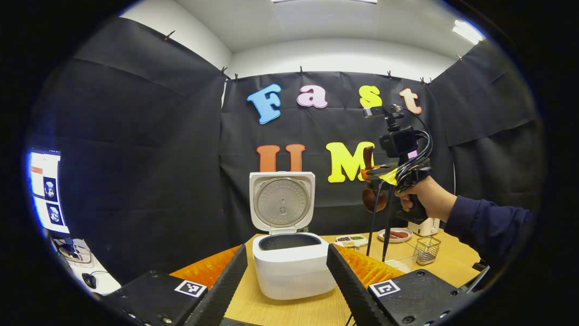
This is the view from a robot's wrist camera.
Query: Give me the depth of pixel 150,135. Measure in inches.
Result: 23.6
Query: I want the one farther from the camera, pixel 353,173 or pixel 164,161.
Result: pixel 353,173
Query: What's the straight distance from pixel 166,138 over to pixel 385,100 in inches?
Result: 58.8
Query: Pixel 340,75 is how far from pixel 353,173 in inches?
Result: 34.7
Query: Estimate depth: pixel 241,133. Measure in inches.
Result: 45.0
